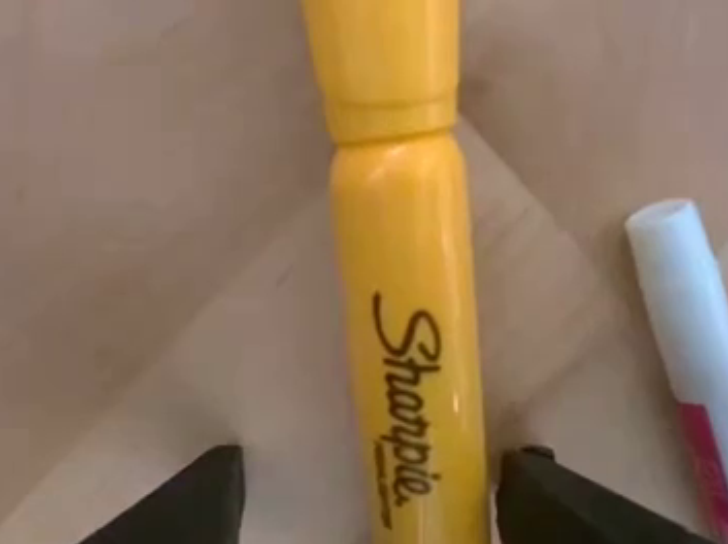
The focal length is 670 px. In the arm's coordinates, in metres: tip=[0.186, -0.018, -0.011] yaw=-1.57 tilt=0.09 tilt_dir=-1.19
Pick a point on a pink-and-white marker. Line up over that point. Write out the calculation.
Pink-and-white marker: at (716, 392)
Going straight down, the gripper lands at: (354, 481)
Gap right in the picture ≈ 0.048 m
Gap up in the picture ≈ 0.019 m
Picture right, in the arm's axes = (cos(yaw), sin(yaw)) = (cos(-1.57), sin(-1.57)) = (0.001, -1.000)
Picture up, in the arm's axes = (-sin(yaw), cos(yaw)) = (1.000, 0.001)
Move = gap right * picture right + gap up * picture up = 0.048 * (0.001, -1.000) + 0.019 * (1.000, 0.001) = (0.019, -0.048) m
Goal = tip + move = (0.186, -0.018) + (0.019, -0.048) = (0.205, -0.066) m
Length of the move = sqrt(0.019^2 + (-0.048)^2) = 0.052 m
Lined up before moving (within 0.02 m)? 0.052 >= 0.02, so no
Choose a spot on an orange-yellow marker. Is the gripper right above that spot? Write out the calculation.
Orange-yellow marker: at (417, 392)
Going straight down, the gripper lands at: (354, 481)
Gap right in the picture ≈ 0.004 m
Gap up in the picture ≈ 0.023 m
Picture right, in the arm's axes = (cos(yaw), sin(yaw)) = (cos(-1.57), sin(-1.57)) = (0.001, -1.000)
Picture up, in the arm's axes = (-sin(yaw), cos(yaw)) = (1.000, 0.001)
Move = gap right * picture right + gap up * picture up = 0.004 * (0.001, -1.000) + 0.023 * (1.000, 0.001) = (0.023, -0.004) m
Goal = tip + move = (0.186, -0.018) + (0.023, -0.004) = (0.209, -0.022) m
Length of the move = sqrt(0.023^2 + (-0.004)^2) = 0.023 m
Lined up (within 0.02 m)? 0.023 >= 0.02, so no
